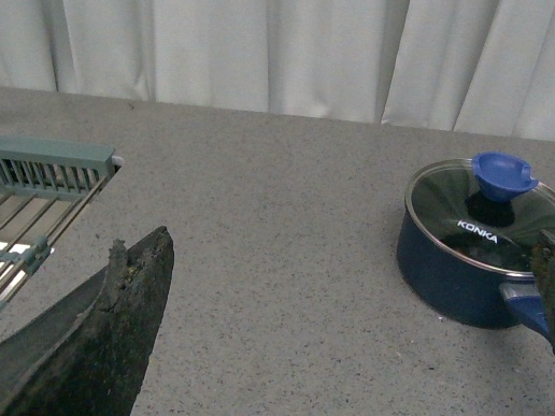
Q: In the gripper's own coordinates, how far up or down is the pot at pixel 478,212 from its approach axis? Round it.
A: down by 17 centimeters
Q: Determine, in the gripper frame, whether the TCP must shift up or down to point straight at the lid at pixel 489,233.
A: down
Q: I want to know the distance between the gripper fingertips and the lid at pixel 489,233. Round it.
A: 32 centimeters
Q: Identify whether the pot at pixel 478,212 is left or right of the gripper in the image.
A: right
